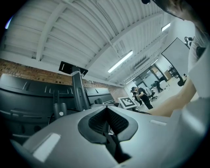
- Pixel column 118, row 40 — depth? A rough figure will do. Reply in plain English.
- 1.1 metres, roughly.
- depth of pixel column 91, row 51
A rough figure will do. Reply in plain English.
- Pixel column 91, row 51 sits about 1.3 metres away.
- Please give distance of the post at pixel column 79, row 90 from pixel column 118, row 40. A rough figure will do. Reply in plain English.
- It comes to 1.6 metres.
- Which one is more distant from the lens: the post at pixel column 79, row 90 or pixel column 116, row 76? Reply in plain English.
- The more distant is pixel column 116, row 76.
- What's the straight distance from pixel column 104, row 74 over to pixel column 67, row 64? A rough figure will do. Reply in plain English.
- About 2.2 metres apart.
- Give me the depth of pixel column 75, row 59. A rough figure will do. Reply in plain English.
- 1.3 metres.
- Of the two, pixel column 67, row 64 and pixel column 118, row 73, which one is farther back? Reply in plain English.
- That's pixel column 118, row 73.
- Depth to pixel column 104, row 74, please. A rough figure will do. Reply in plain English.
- I'd estimate 2.5 metres.
